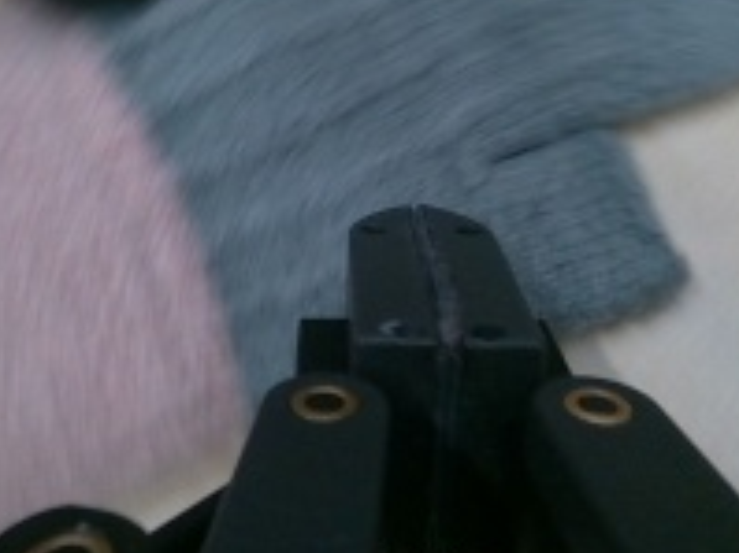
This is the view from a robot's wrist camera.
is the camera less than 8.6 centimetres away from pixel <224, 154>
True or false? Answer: false
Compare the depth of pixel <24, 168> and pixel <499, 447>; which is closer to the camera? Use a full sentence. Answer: Of pixel <24, 168> and pixel <499, 447>, the shallower in depth is pixel <499, 447>.
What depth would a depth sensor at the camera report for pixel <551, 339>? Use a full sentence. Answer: Pixel <551, 339> sits 8.5 centimetres from the camera.
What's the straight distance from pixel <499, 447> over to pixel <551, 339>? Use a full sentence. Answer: distance from pixel <499, 447> to pixel <551, 339> is roughly 1.4 centimetres
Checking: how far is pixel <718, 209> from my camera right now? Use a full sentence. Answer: Pixel <718, 209> sits 12.2 centimetres from the camera.
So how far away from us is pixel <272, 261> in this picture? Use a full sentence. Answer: Pixel <272, 261> lies at roughly 10.8 centimetres from the camera.
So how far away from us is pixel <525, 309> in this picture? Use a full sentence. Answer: Measured from the camera, pixel <525, 309> is 8.0 centimetres away.
